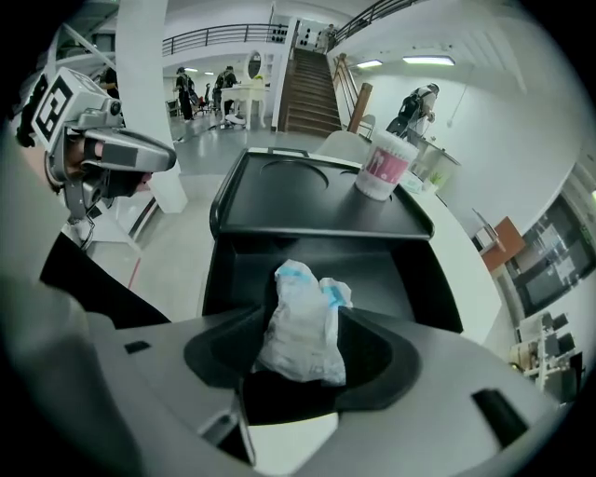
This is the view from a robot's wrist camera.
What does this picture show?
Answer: It shows a fisheye view from a gripper at a black container on a table, in a large white room with people and a staircase in the background.
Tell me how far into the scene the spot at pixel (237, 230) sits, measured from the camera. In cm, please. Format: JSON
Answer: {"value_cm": 9.7}
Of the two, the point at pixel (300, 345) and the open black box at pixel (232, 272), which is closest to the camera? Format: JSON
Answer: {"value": "point at pixel (300, 345)"}
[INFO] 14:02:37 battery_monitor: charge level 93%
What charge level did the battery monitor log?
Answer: The battery monitor logged a charge level of 93%.
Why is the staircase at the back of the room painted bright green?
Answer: The staircase isn't bright green; its steps are dark brown.
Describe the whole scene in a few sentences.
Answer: A gripper reaches toward a white and light-blue packet at a black container on a pale table, with a white and pink tub standing on the black surface behind it. Another gripper device with a black-and-white marker is visible on the left. In the background is a bright indoor space with several people, a staircase and an upper level with railings.
